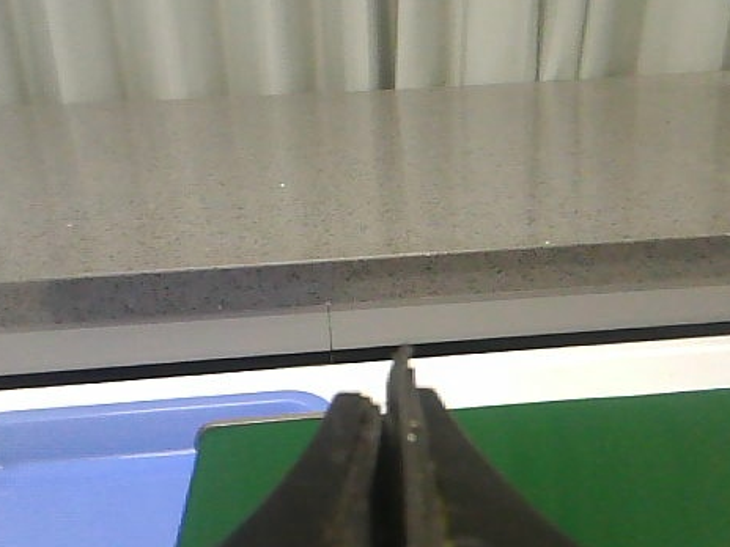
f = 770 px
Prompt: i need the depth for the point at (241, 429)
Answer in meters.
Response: 0.451

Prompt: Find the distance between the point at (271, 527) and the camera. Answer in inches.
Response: 3.1

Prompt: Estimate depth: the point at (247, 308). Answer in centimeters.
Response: 61.7

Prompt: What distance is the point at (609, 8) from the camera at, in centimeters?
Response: 115.9

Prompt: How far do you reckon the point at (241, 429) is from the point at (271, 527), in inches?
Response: 15.1

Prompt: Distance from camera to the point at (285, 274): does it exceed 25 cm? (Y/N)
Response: Y

